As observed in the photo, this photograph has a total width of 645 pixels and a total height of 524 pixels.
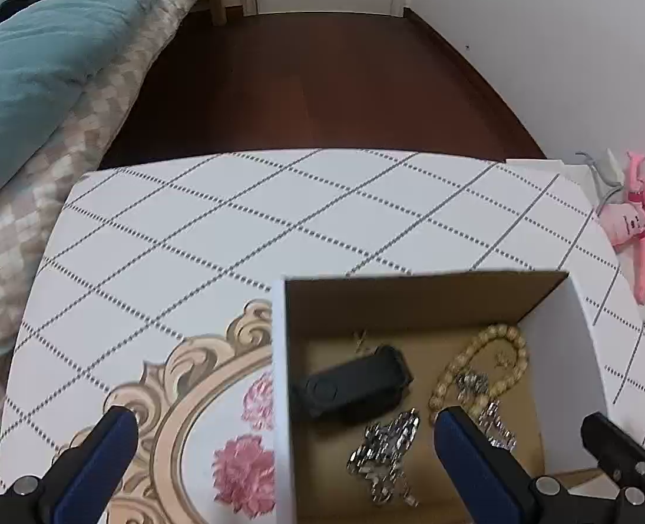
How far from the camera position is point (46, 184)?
302mm

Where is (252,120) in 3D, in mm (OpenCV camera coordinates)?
(-212, -457, 1080)

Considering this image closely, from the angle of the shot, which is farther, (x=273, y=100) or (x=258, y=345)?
(x=273, y=100)

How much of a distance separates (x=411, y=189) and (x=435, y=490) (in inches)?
9.29

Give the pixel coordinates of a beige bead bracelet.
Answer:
[482, 369]

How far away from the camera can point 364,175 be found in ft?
1.023

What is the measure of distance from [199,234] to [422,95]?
1250 millimetres

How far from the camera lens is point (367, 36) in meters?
1.571

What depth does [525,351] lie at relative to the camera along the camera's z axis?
0.220m

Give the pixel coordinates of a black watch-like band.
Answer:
(352,387)

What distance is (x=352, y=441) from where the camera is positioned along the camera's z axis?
0.189 metres

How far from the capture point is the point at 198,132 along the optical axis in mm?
1043

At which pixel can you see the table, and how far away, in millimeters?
[222,234], 268 millimeters

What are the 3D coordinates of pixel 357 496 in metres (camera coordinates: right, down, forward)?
(0.023, 0.130, 0.171)

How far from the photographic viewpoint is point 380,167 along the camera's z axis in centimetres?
31.9

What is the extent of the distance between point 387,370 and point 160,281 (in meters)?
0.171

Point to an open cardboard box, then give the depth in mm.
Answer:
[281,404], 135 mm

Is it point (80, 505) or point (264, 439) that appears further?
point (264, 439)

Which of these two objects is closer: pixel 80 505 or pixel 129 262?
pixel 80 505

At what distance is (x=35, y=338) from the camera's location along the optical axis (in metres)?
0.207

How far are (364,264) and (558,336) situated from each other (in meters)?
0.145

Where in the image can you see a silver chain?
[384,457]
